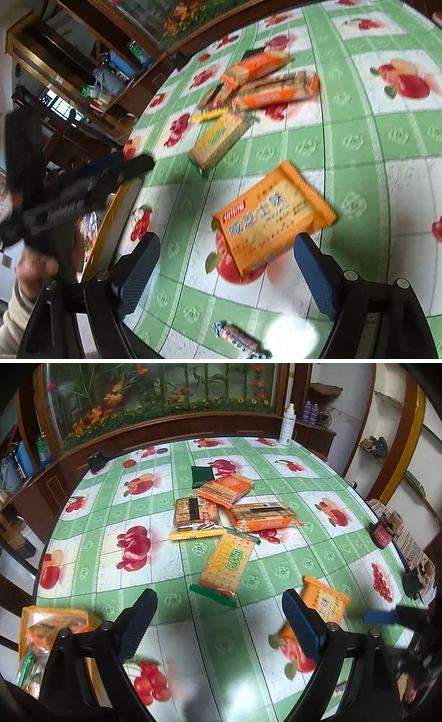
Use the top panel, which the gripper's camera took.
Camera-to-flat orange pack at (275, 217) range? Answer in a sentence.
The z-distance from the camera to the flat orange pack at (275, 217) is 16.2 centimeters.
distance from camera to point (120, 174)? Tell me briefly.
In camera coordinates, point (120, 174) has a depth of 14.5 centimeters.
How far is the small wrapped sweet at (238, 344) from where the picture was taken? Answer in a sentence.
From the viewpoint of this photo, the small wrapped sweet at (238, 344) is 12.6 centimeters away.
